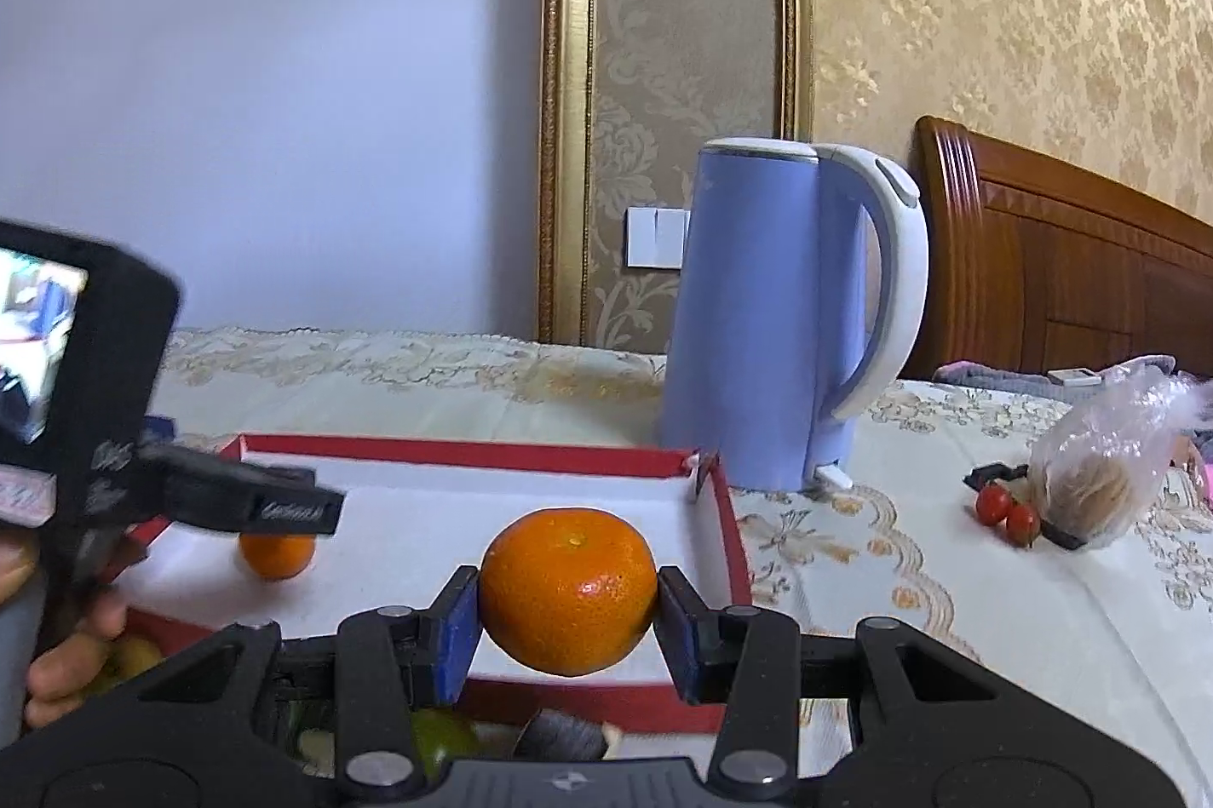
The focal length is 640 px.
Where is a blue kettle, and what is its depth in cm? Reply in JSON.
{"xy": [780, 313], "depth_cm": 37.9}
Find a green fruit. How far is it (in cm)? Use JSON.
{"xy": [439, 739], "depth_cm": 19.6}
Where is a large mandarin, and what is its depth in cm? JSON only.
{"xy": [569, 590], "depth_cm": 12.3}
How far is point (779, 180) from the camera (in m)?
0.353
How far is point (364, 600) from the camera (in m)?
0.303
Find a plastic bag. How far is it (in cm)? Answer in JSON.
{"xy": [1104, 458], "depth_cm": 29.1}
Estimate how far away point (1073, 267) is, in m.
0.891
